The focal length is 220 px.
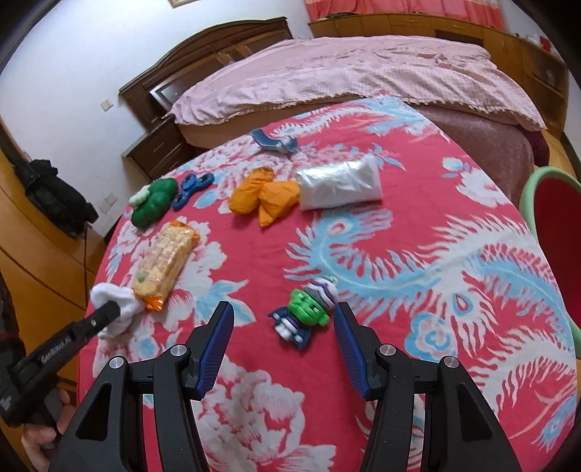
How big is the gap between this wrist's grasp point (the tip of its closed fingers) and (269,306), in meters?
0.03

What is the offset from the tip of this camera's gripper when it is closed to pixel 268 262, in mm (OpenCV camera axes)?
(-15, -25, 48)

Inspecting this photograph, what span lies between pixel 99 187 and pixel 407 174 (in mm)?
1996

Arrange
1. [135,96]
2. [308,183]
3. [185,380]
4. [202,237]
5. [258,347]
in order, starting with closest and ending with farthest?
[185,380] → [258,347] → [308,183] → [202,237] → [135,96]

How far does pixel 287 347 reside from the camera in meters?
0.13

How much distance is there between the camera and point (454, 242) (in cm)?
12.7

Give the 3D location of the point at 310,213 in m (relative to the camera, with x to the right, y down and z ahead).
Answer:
(0.021, -0.030, 0.190)

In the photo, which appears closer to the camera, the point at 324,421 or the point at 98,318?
the point at 324,421

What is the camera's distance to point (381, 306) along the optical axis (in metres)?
0.13

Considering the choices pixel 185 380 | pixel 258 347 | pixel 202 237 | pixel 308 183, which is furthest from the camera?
pixel 202 237

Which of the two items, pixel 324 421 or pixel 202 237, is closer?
pixel 324 421

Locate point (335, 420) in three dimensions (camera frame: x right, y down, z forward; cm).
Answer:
(2.8, 9.7, 9.7)

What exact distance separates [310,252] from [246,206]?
0.08 metres

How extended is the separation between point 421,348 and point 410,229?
3.35 inches

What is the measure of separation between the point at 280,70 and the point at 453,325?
1.35 meters

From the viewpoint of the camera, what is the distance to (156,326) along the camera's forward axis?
0.596 ft

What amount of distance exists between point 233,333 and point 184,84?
2.02 m

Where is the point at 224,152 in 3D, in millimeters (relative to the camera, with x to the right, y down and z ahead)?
(-99, -156, 332)

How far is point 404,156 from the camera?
0.625 ft

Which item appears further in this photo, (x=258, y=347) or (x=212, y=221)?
(x=212, y=221)

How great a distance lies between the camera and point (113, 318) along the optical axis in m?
0.16

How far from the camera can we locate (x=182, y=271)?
0.683ft

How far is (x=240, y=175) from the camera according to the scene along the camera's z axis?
26.9 centimetres

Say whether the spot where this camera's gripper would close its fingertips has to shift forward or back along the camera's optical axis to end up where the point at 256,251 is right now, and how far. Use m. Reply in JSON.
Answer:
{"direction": "forward", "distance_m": 0.058}

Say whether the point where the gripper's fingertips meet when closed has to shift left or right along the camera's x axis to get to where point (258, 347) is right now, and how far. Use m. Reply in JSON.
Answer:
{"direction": "left", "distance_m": 0.019}

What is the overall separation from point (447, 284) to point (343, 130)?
225 millimetres

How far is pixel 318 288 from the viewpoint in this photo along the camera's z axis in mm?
129
